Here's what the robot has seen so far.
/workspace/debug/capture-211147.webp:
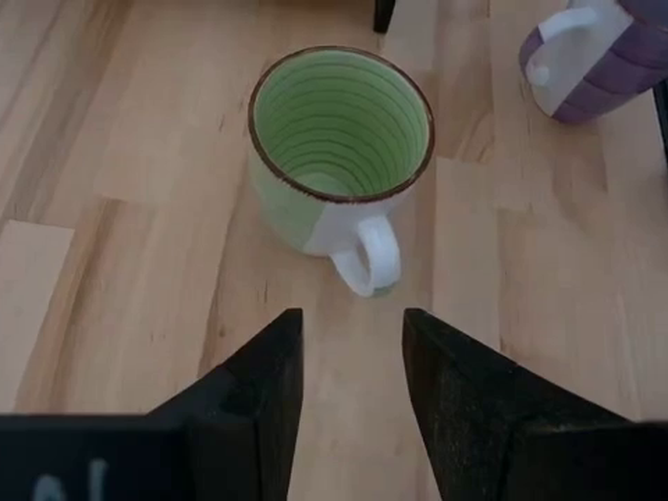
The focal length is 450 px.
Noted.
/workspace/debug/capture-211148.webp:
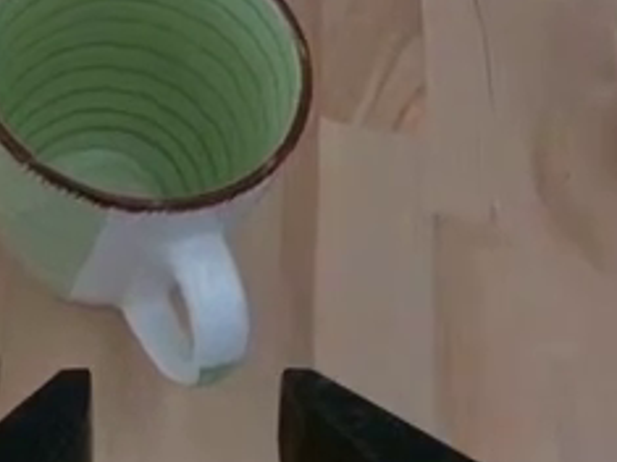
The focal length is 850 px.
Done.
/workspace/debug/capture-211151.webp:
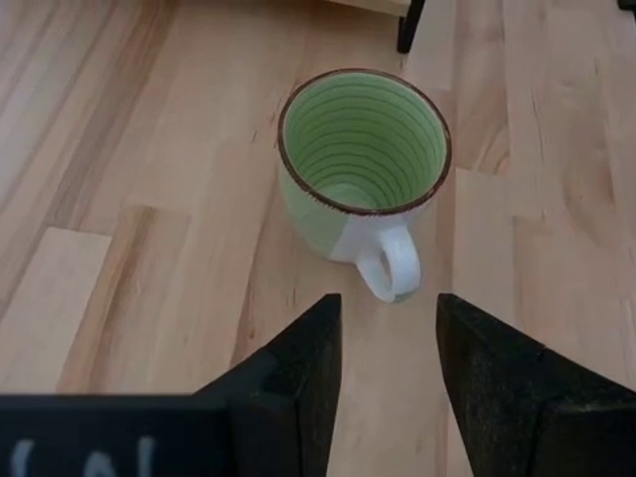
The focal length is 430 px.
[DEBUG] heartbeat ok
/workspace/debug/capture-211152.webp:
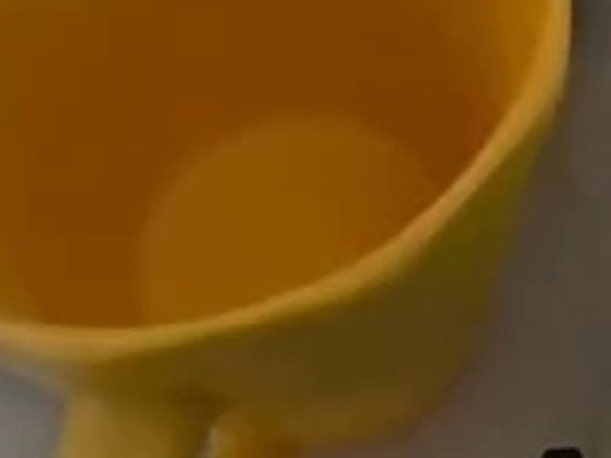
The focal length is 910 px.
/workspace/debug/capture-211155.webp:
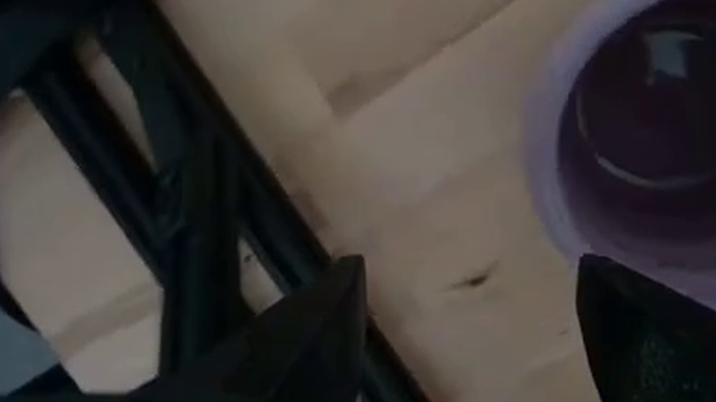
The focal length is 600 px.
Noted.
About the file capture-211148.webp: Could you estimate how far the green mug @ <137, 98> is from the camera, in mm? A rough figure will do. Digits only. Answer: 269
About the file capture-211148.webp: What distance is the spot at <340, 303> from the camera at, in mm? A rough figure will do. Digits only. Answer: 323
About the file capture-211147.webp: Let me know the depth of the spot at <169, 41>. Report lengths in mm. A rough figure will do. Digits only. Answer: 341
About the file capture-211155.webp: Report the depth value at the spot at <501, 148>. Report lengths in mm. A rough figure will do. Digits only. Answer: 248
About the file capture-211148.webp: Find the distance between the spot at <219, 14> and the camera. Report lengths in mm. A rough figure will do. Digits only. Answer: 240
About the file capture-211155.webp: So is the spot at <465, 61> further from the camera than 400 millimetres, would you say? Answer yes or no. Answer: No.
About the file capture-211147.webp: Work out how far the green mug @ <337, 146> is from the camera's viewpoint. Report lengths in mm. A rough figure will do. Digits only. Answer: 271
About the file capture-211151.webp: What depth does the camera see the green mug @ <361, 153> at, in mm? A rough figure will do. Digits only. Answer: 268
